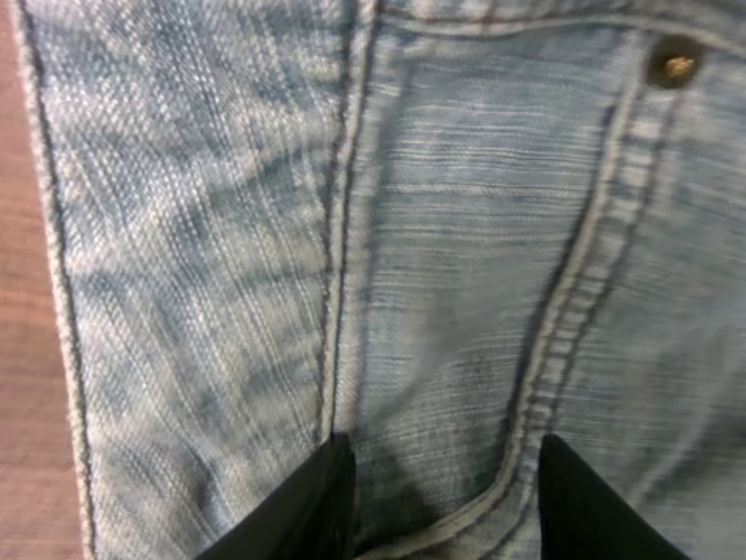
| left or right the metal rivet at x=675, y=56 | Right. |
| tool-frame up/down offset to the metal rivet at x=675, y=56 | Up 7cm. |
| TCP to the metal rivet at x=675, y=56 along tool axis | 8cm. |
